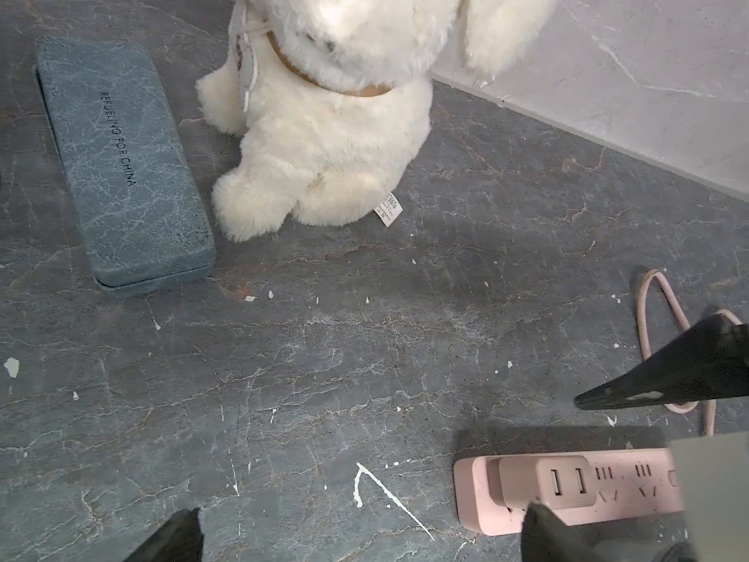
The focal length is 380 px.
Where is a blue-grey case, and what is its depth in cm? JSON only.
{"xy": [124, 169], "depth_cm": 22.4}
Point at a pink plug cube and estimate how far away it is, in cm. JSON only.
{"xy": [545, 483], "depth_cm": 20.7}
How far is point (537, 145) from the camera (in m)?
0.434
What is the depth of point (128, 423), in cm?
21.2
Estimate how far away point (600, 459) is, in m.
0.282
